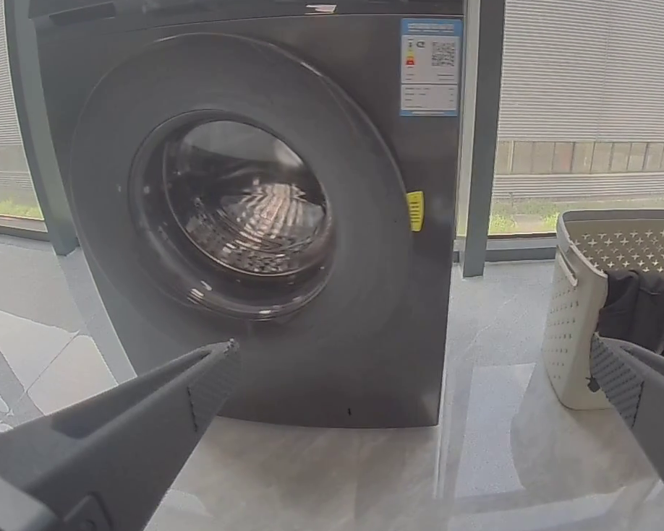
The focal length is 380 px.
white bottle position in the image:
can't see any white bottle
depth to the spot at [468, 402] (centimeters):
76
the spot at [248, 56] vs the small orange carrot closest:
not visible
